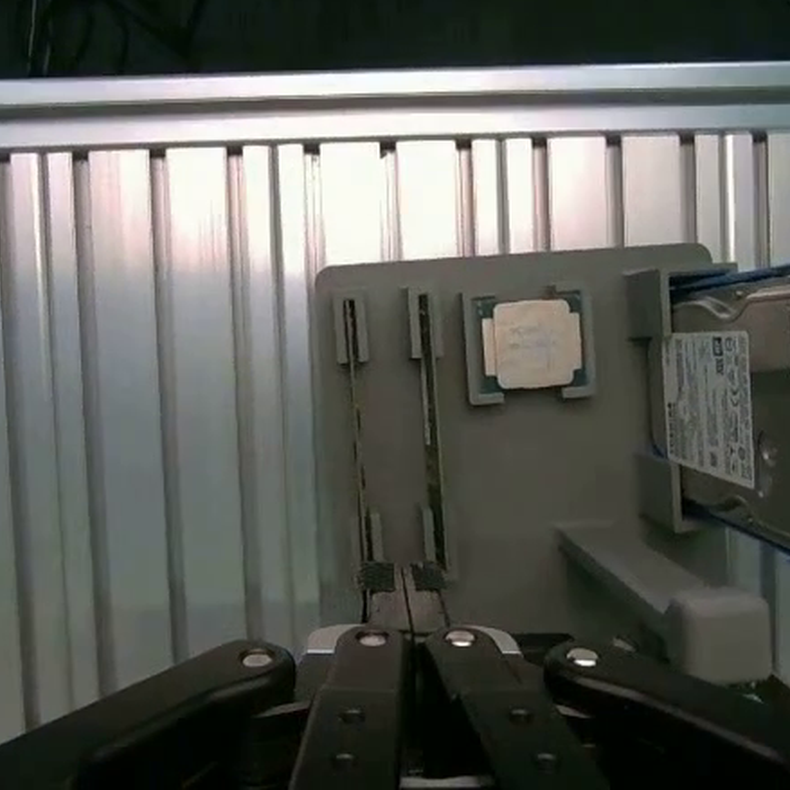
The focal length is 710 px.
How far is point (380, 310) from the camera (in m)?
0.36
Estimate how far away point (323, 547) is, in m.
0.37
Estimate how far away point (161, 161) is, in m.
0.37
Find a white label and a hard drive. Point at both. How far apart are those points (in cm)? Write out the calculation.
White label: pixel (702, 362), depth ≈ 30.5 cm
Hard drive: pixel (787, 430), depth ≈ 25.0 cm
Offset in the image plane ≈ 2.5 cm
Depth offset = 30.5 − 25.0 = 5.5 cm
Straight-line distance = √(offset in the image plane² + depth offset²) = √(2.5² + 5.5²) = 6.0 cm
